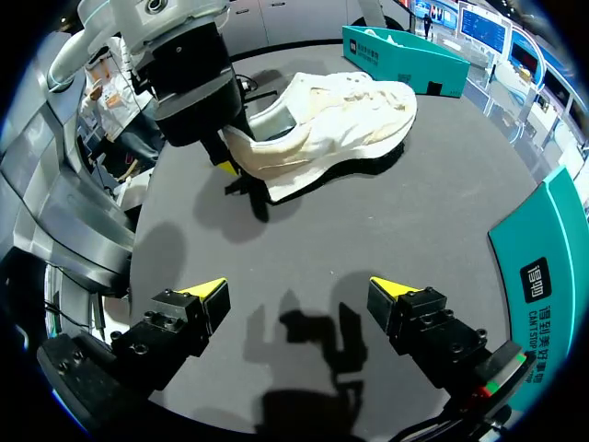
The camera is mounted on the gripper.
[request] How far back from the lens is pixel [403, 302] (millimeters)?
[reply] 71mm
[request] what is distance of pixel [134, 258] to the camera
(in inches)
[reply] 10.3in
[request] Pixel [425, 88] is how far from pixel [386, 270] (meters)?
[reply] 0.503m
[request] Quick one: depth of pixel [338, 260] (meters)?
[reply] 0.224m
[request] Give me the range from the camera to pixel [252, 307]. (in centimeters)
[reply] 20.9cm
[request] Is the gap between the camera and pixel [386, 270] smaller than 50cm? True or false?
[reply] true
